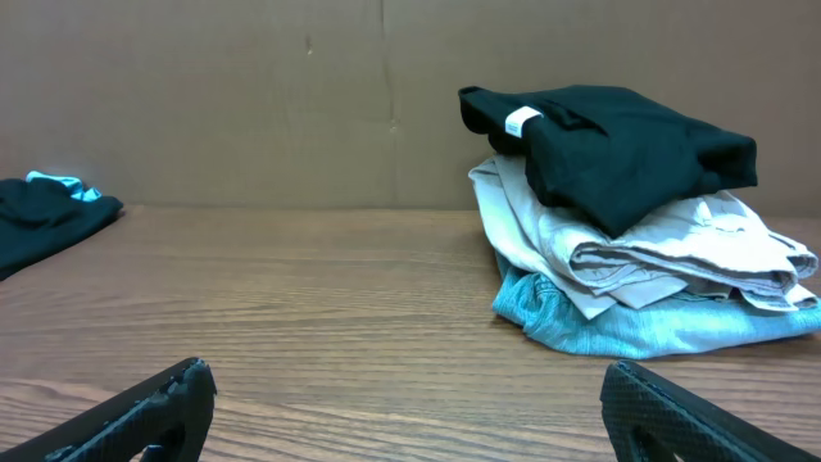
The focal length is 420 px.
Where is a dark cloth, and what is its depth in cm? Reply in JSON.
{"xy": [622, 155], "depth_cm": 34.2}
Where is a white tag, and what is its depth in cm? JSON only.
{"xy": [526, 113], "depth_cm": 37.8}
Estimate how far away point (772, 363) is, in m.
0.330
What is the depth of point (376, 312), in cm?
41.8
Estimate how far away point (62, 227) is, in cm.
60.3
